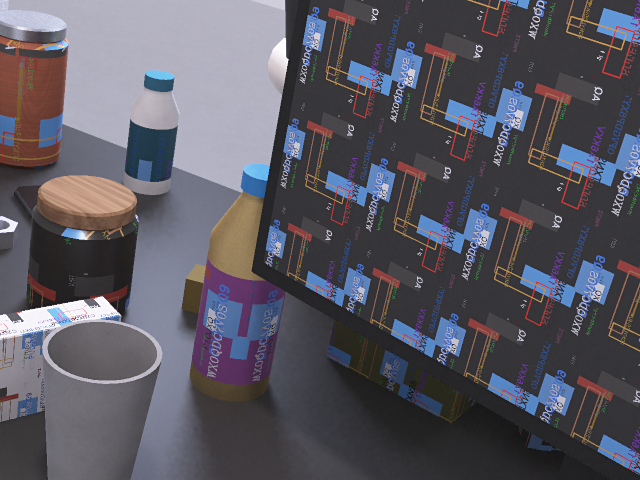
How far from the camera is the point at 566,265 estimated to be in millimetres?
505

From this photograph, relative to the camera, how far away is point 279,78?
953mm

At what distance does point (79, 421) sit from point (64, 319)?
0.12 meters

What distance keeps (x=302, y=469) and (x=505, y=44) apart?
329mm

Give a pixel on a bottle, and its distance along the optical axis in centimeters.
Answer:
[237, 304], 70.0 centimeters

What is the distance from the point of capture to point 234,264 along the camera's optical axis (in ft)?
2.26

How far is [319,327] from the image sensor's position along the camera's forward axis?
85.7 cm

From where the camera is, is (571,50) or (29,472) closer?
(571,50)

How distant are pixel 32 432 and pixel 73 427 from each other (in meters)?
0.11

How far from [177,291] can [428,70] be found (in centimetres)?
40.7

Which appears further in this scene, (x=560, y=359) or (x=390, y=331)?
(x=390, y=331)

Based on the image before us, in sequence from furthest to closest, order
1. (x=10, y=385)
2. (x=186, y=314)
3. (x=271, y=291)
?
(x=186, y=314), (x=271, y=291), (x=10, y=385)

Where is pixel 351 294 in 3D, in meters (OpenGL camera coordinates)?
(0.019, -0.033, -0.602)

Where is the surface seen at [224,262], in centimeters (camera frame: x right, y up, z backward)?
(-6.7, -1.6, -69.1)

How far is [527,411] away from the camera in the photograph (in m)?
0.54

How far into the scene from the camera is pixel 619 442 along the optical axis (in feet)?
1.67

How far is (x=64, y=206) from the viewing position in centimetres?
75.0

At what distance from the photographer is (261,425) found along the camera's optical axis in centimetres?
71.5
